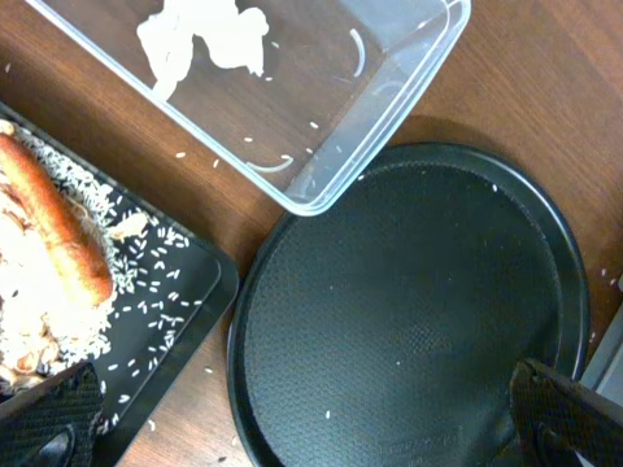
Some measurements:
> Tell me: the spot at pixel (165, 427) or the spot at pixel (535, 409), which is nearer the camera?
spot at pixel (535, 409)
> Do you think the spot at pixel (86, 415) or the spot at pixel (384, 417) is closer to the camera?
spot at pixel (86, 415)
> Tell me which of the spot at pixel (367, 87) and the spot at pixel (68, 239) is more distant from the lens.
spot at pixel (367, 87)
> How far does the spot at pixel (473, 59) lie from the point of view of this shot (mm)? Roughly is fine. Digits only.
388
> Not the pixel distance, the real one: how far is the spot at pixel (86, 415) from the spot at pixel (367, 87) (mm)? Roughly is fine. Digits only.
319
